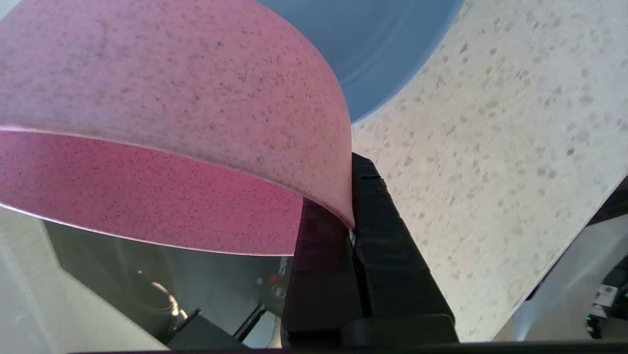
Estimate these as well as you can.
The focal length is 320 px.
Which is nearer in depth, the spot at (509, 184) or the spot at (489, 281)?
the spot at (509, 184)
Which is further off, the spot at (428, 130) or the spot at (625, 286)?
the spot at (625, 286)
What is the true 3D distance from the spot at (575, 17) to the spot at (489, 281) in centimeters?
about 12.4 centimetres
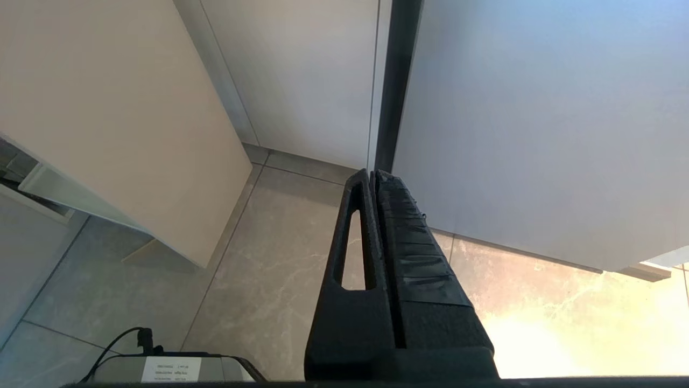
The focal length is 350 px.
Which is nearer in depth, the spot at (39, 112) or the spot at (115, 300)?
the spot at (39, 112)
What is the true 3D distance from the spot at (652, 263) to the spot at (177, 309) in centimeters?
about 122.8 centimetres
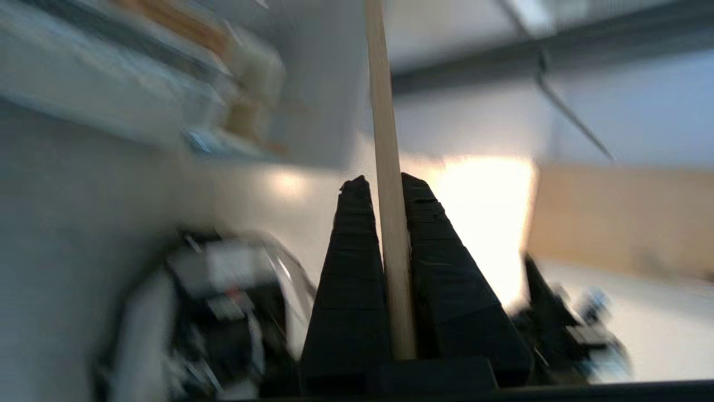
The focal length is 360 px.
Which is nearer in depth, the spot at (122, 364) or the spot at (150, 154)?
the spot at (122, 364)
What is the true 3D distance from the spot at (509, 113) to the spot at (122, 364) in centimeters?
about 105.7 centimetres
